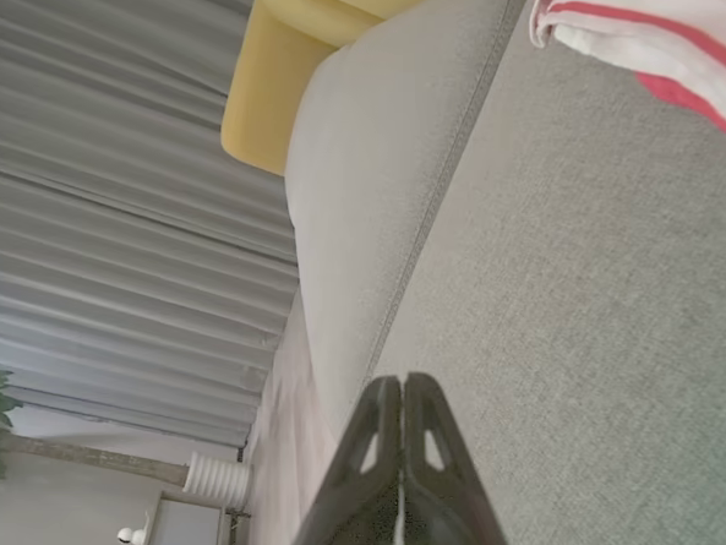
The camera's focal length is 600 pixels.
how much deeper in the frame is the spot at (74, 33) than the spot at (615, 4)
Answer:
3.19 m.
Could you estimate how far the spot at (116, 163) is from the camera?
Answer:
3.56 m.
Compare the depth of the spot at (416, 412) and the spot at (278, 370). Which is farther?
Answer:
The spot at (278, 370).
If I'm looking through this camera, how far away is the spot at (722, 524)?
Answer:
0.13 m.
From this vantage point, how far off is the spot at (123, 27)?
Answer:
3.40 m.
